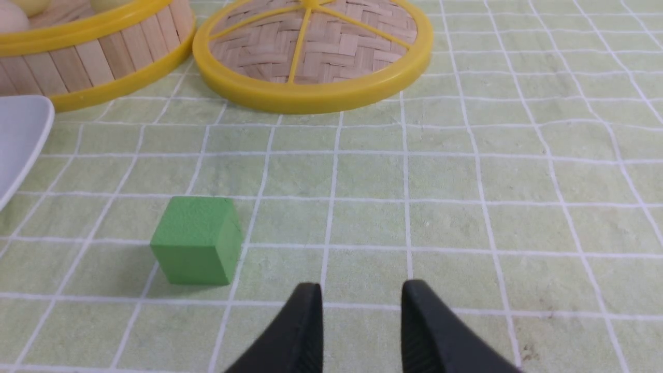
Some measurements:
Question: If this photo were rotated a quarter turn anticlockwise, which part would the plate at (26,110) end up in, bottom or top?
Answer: Bottom.

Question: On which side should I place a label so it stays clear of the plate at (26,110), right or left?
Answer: Right.

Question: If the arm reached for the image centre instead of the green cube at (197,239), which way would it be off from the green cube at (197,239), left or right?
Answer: Right.

